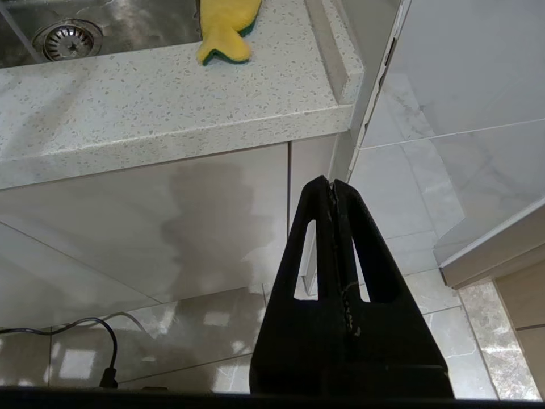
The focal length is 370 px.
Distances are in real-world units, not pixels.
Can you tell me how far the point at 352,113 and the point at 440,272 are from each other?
808 mm

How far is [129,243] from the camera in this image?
0.565 metres

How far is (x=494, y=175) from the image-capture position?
1.500 feet

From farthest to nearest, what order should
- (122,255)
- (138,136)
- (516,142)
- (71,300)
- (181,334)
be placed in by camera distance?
(181,334), (71,300), (122,255), (516,142), (138,136)

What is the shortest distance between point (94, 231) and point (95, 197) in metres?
0.105

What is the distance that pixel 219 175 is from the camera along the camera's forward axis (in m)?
0.413

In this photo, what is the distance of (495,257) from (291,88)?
647mm

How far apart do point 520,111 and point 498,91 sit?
55mm

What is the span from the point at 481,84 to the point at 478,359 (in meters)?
0.914

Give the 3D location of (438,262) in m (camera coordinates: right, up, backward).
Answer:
(0.426, -0.149, -0.910)

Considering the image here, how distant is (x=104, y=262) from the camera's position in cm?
62.3

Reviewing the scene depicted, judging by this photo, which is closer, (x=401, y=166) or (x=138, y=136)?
(x=138, y=136)

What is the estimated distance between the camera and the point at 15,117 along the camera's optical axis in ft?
1.035

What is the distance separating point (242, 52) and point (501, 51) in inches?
7.91

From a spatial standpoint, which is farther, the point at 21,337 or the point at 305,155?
the point at 21,337

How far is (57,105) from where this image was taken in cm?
31.9

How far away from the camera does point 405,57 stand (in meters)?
0.239

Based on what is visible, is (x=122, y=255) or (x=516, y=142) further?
(x=122, y=255)

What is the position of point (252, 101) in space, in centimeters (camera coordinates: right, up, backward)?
(-1.7, 8.6, -31.1)

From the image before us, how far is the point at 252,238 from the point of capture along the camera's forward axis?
2.093 feet

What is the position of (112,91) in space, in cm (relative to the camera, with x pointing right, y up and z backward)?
(-13.7, 9.7, -32.2)

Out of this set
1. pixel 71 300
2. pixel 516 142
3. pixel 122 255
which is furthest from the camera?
pixel 71 300

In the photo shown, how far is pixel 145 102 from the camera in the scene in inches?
12.46
